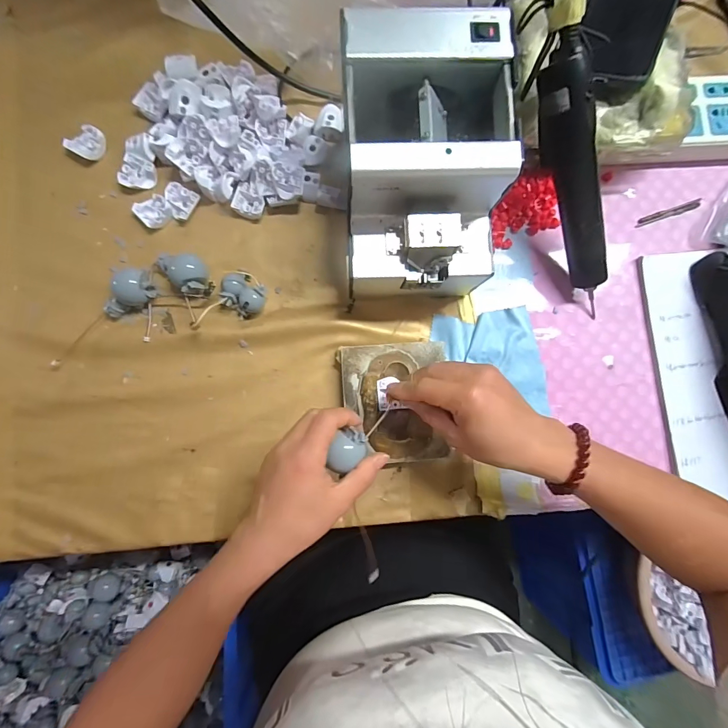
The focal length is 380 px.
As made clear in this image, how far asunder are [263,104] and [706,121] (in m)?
0.491

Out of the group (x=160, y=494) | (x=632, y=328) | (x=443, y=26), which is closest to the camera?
(x=443, y=26)

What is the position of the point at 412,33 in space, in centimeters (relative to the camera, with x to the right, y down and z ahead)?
(3.6, -24.4, 28.3)

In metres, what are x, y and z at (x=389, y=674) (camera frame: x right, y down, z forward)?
(0.015, 0.183, 0.226)

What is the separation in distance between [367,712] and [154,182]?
48.9 centimetres

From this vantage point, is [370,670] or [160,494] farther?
[160,494]

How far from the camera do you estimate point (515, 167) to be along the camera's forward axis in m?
0.277

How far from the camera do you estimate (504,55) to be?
0.284 metres

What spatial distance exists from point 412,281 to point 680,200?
1.224 feet

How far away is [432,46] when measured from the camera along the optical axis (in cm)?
28.2

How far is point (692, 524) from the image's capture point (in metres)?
0.265

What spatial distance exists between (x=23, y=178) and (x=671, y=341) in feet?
2.376

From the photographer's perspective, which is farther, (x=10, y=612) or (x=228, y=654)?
(x=10, y=612)

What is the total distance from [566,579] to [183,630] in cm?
93.1

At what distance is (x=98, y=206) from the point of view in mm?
408

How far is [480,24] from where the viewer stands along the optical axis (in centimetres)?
28.3

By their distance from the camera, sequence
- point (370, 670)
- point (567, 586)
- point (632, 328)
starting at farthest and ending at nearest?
point (567, 586)
point (632, 328)
point (370, 670)

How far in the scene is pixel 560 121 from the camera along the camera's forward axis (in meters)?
0.329

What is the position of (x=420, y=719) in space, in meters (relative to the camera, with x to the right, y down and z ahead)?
(0.030, 0.186, 0.201)

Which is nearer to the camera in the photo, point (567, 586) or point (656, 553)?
point (656, 553)

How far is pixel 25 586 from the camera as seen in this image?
60.9cm

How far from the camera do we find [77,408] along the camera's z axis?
38.7 cm

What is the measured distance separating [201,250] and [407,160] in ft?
0.819
